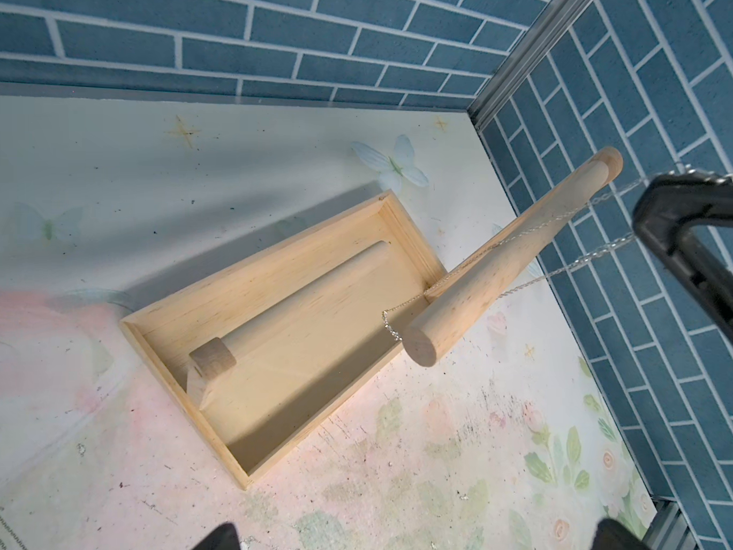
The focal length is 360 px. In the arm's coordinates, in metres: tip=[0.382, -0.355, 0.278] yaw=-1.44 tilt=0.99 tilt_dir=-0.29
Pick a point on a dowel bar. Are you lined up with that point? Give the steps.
Dowel bar: pixel (503, 255)
Going straight down, the gripper lands at: (252, 498)
Gap right in the image: about 0.058 m
Gap up in the image: about 0.105 m
Image right, in the arm's axes = (cos(yaw), sin(yaw)) = (cos(-1.44), sin(-1.44)) = (0.130, -0.991)
Image up, in the arm's axes = (-sin(yaw), cos(yaw)) = (0.991, 0.130)
Move = gap right * image right + gap up * image up = 0.058 * (0.130, -0.991) + 0.105 * (0.991, 0.130) = (0.112, -0.044) m
New position = tip + move = (0.382, -0.355) + (0.112, -0.044) = (0.494, -0.399) m
Length of the move = sqrt(0.112^2 + (-0.044)^2) = 0.120 m
Lined up (within 0.02 m)? 0.120 >= 0.02, so no
